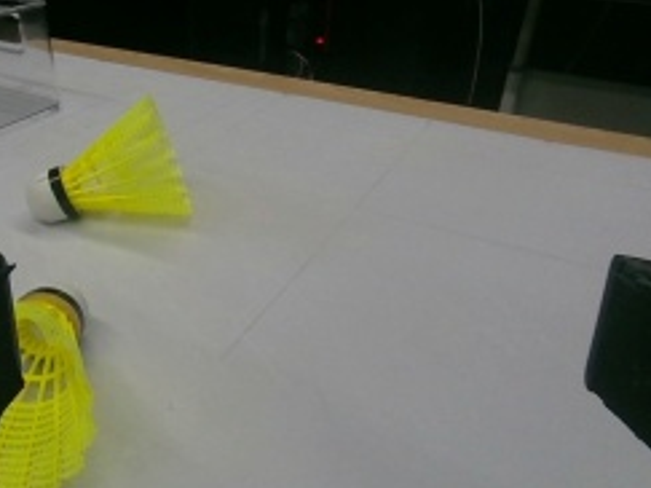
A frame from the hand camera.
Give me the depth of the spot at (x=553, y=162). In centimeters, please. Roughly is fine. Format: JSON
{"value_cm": 39}

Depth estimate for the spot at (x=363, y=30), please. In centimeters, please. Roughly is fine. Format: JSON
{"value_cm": 168}

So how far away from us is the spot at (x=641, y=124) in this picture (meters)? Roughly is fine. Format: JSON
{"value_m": 1.40}

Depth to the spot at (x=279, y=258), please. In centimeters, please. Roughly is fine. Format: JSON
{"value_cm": 28}

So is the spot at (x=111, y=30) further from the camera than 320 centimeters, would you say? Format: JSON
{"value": false}

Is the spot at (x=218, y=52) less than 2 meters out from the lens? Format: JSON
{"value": true}

